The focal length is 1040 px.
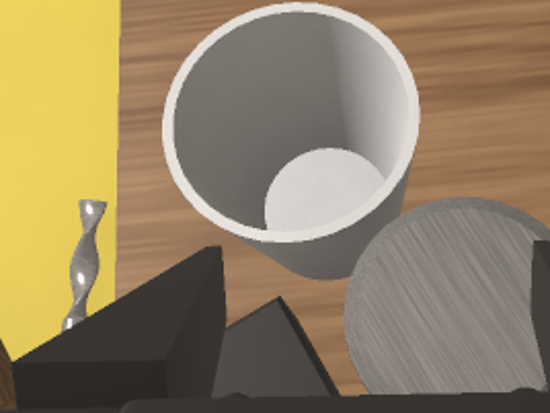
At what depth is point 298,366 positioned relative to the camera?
317mm

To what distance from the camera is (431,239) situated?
225 millimetres

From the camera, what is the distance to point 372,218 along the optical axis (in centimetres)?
28.9

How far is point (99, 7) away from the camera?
0.418 metres
